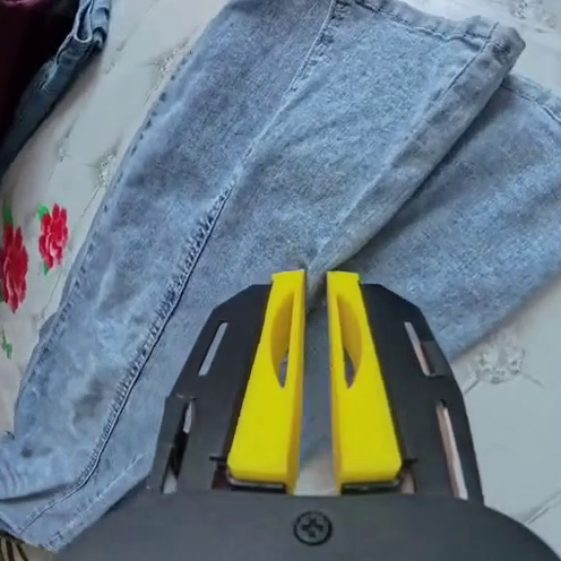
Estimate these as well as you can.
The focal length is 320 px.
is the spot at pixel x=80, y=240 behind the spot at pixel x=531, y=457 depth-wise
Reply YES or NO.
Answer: YES
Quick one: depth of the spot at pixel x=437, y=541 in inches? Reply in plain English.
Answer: About 1.5 inches from the camera.
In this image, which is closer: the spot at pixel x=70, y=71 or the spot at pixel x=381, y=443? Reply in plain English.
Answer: The spot at pixel x=381, y=443, it seems.
